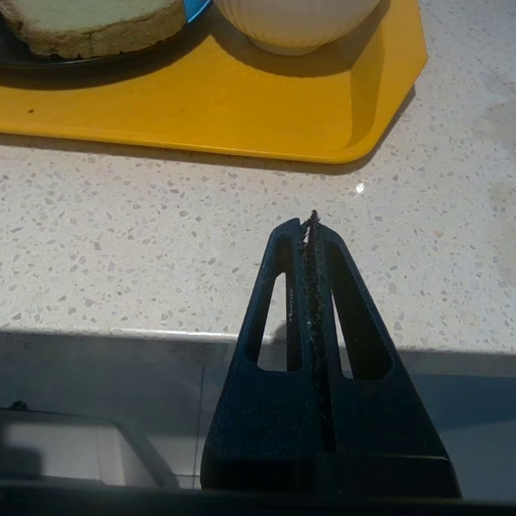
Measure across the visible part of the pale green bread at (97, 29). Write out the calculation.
Real size ≈ 9.2 cm
Endpoints: (11, 29), (180, 29)
Size in pixels = 180 - 11 = 169 px
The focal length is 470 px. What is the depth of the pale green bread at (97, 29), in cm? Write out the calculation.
Depth = focal length × real size / size in pixels = 470 × 9.2 / 169 = 25.6 cm
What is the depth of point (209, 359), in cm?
21.5
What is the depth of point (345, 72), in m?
0.292
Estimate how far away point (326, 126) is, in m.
0.268
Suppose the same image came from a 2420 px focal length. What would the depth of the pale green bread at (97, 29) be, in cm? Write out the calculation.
Depth = focal length × real size / size in pixels = 2420 × 9.2 / 169 = 131.7 cm
